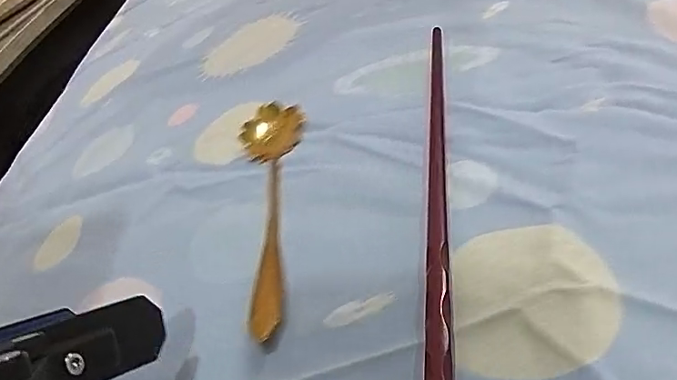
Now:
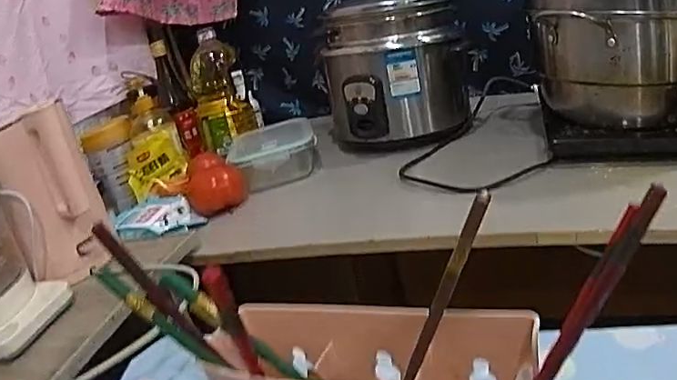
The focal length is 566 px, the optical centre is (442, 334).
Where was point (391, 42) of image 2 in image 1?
out of view
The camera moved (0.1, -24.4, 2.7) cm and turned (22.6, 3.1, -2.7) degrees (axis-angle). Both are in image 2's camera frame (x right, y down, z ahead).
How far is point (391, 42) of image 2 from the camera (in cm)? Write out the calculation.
Same point in image 1: out of view, so can't triangulate
Estimated depth: about 78.9 cm
